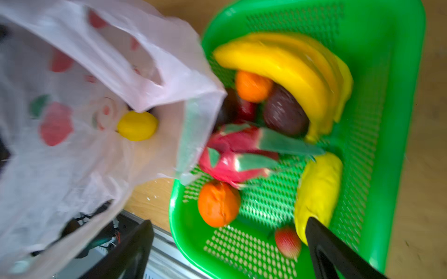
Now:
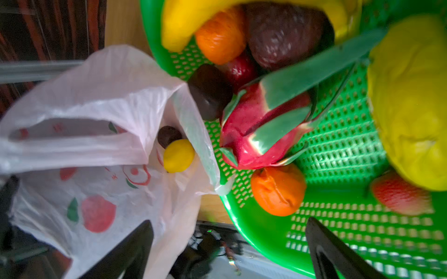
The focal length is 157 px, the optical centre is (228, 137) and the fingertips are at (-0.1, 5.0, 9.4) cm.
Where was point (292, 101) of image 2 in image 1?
[271, 153]
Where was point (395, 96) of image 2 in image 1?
[313, 185]
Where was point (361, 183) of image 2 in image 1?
[270, 228]
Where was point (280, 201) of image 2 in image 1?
[219, 212]
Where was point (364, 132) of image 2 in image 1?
[288, 197]
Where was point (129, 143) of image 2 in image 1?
[139, 86]
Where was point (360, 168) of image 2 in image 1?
[274, 218]
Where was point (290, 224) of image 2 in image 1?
[211, 235]
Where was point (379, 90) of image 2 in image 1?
[308, 178]
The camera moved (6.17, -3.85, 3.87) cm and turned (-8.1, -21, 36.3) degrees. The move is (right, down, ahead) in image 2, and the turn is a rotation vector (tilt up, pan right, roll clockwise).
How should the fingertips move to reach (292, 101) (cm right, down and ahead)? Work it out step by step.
In image 1: (271, 153)
Lens distortion: small
Corrected for the turn = (271, 153) rotated by (8.1, 21, -36.3) degrees = (334, 78)
Parallax in x = 334 − 292 = 42 px
Pixels from centre = 334 − 228 = 106 px
Depth = (focal length × move right − pixels from centre × move ahead) ÷ parallax = (157 × 6.17 − 106 × 3.87) ÷ 42 = (968.69 − 410.22) ÷ 42 = 558.47 ÷ 42 = 13.3 cm
Right of the camera ≈ 5.5 cm
Down from the camera ≈ -2.9 cm
Offset = (right, down, depth) − fingertips = (5.5, -2.9, 13.3) − (-0.1, 5.0, 9.4) = (5.6, -7.9, 3.9) cm
If I closed now, would that point be between the fingertips? no
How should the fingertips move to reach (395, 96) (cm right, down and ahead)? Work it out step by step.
In image 1: (313, 185)
Lens distortion: small, but non-square pixels can throw off triangulation
Depth by eye ≈ 12.1 cm
Right of the camera ≈ 12.9 cm
Down from the camera ≈ -3.0 cm
Offset = (right, down, depth) − fingertips = (12.9, -3.0, 12.1) − (-0.1, 5.0, 9.4) = (13.0, -8.0, 2.7) cm
If I closed now, would that point be between the fingertips? no
